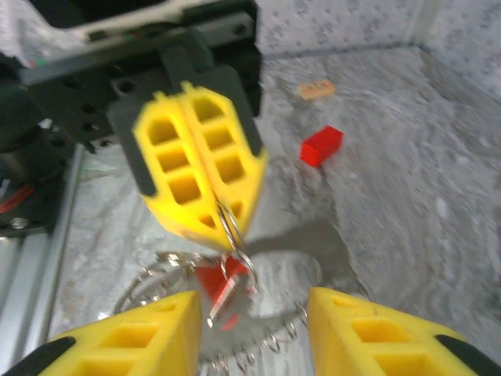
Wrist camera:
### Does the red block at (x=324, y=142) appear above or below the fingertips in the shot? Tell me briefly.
The red block at (x=324, y=142) appears above the fingertips in the shot.

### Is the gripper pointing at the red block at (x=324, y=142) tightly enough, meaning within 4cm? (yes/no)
No

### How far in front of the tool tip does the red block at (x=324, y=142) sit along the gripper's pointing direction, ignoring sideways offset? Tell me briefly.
Still 33.5cm.

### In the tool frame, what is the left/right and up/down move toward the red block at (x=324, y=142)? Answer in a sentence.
The gripper should go 10.0cm to the right and 5.0cm down.

